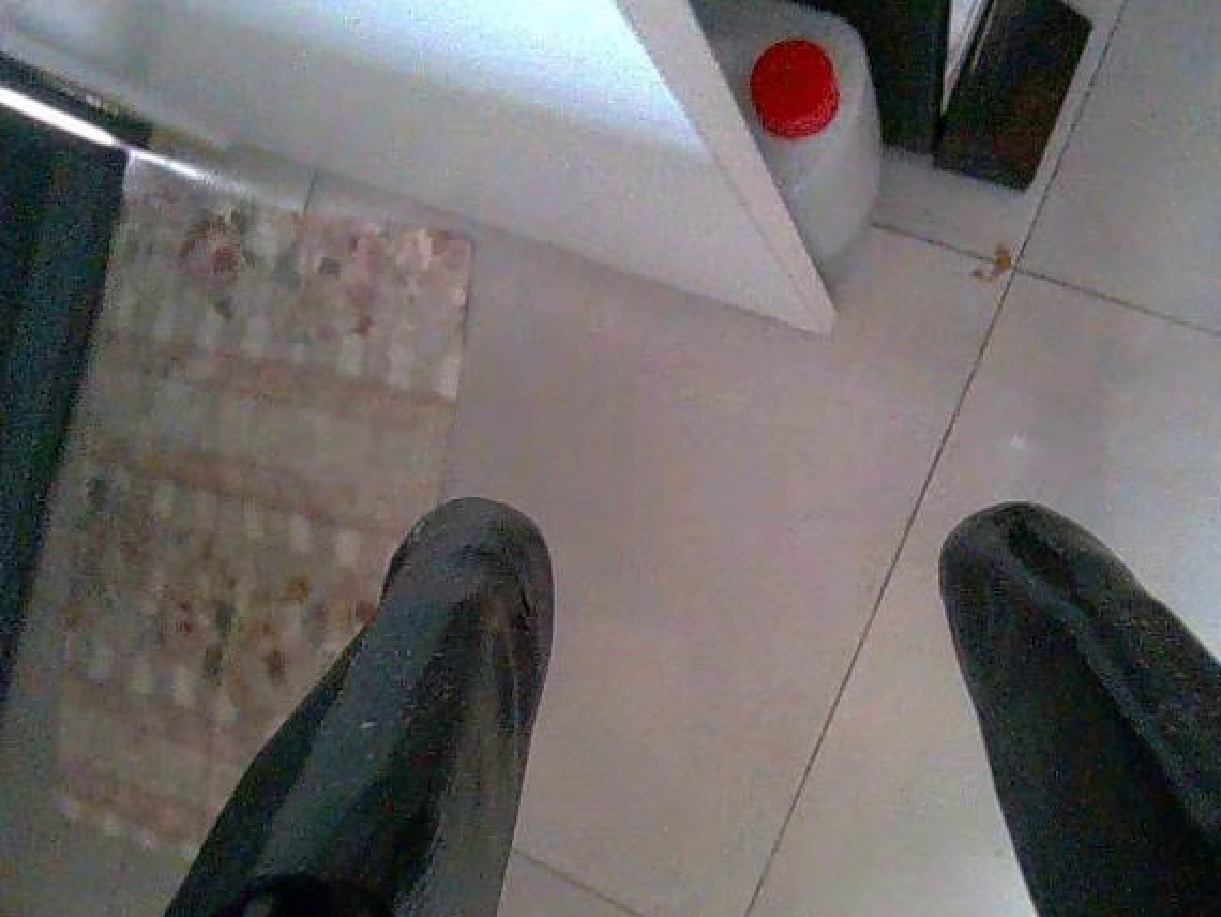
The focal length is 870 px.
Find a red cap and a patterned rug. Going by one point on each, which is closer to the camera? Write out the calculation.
Red cap: at (793, 76), depth ≈ 39.7 cm
Patterned rug: at (268, 397), depth ≈ 77.7 cm
Comparison: 39.7 < 77.7
Closer: red cap
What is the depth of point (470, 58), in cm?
25.2
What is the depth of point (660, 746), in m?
0.68
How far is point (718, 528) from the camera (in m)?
0.66
